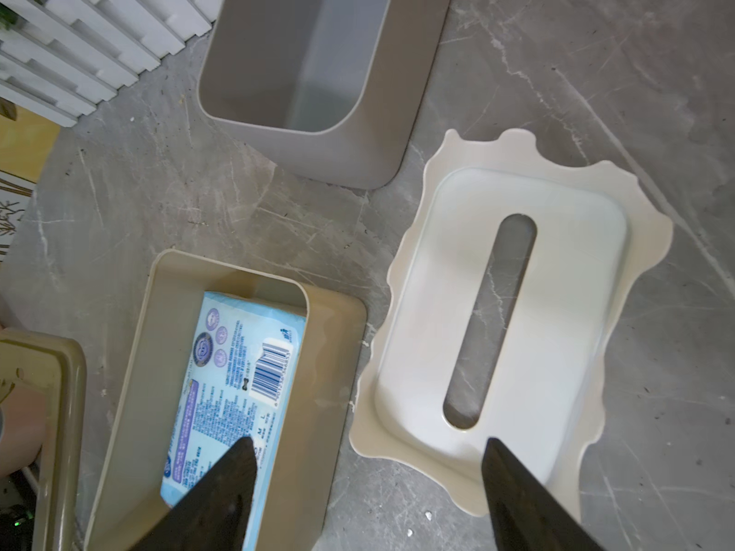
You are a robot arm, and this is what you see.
> Distance, the surface at [494, 355] to the surface at [148, 338]?
[1] 23.1 centimeters
[2] 12.4 centimeters
1
> Distance from camera to the surface at [352, 49]: does it exceed 40 centimeters?
[1] Yes
[2] No
2
> I need to know which of the surface at [148, 338] and the surface at [85, 112] is farther from the camera.
[1] the surface at [148, 338]
[2] the surface at [85, 112]
2
> Depth to the surface at [144, 275], please.
[1] 54.9 centimeters
[2] 32.1 centimeters
2
> Is the surface at [540, 302] less than 40 centimeters out from the lens?
[1] No
[2] Yes
2
